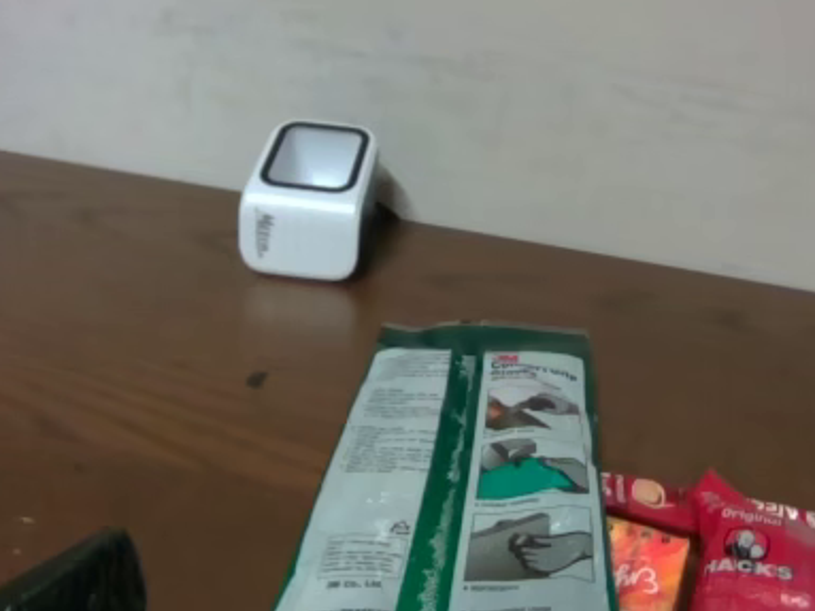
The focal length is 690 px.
(1) Trading the positions of the orange-red snack packet near (650, 552) and the white scanner, which of them, the orange-red snack packet near (650, 552) or the white scanner, moves to the left?
Solution: the orange-red snack packet
(2) Suppose the gripper picks items starting from the bottom of the frame and working up. Which of the orange-red snack packet near (650, 552) or the white scanner does it pick first?
Solution: the orange-red snack packet
(3) Switching sharp focus from the orange-red snack packet near (650, 552) to the white scanner, should the focus distance move farther or nearer?
Solution: farther
(4) With depth measured from the camera, does `depth(the white scanner) > depth(the orange-red snack packet near (650, 552))` hold?
Solution: yes
(5) Would pushing the white scanner toward the orange-red snack packet near (650, 552) send it rightward in this image?
Solution: yes
